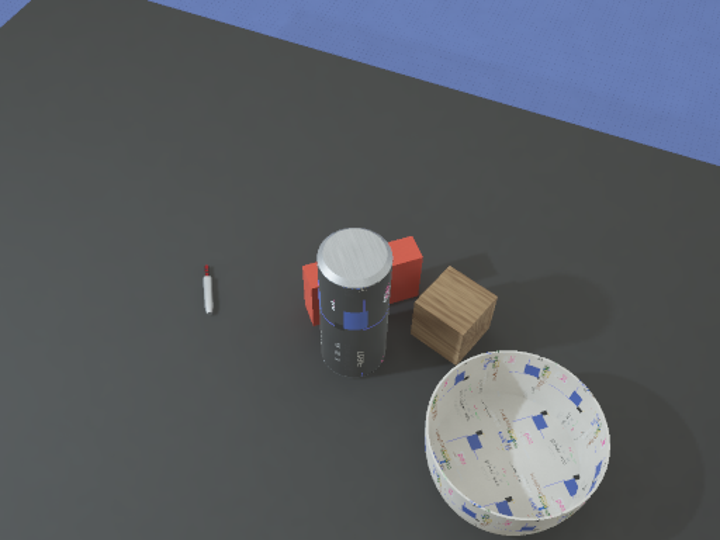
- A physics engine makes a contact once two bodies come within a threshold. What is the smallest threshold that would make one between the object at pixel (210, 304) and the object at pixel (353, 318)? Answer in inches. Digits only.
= 3.9
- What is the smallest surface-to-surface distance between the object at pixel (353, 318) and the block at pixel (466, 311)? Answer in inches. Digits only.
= 1.0
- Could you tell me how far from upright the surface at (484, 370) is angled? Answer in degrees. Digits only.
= 6
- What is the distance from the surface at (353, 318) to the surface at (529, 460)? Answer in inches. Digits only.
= 6.9
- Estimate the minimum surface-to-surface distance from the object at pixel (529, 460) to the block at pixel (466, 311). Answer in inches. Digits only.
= 0.9
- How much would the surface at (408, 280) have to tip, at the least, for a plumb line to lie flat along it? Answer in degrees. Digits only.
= 0
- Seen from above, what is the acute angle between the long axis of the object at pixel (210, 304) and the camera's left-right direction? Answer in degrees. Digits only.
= 81
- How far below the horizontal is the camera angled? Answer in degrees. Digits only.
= 54
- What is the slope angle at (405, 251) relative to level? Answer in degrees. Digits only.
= 0
